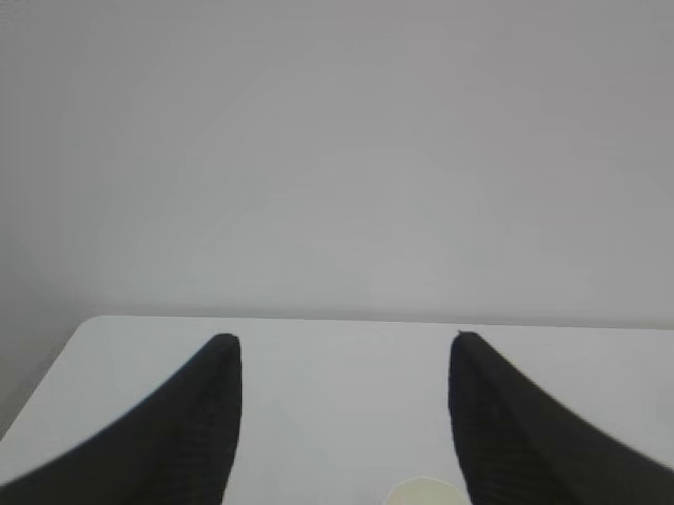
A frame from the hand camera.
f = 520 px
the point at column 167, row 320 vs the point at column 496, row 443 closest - The point at column 496, row 443.
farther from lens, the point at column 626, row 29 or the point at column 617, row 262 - The point at column 617, row 262.
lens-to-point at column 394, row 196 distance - 61.4 cm.
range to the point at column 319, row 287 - 69.6 cm.
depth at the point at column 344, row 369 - 61.2 cm.
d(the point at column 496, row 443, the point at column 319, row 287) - 61.3 cm.
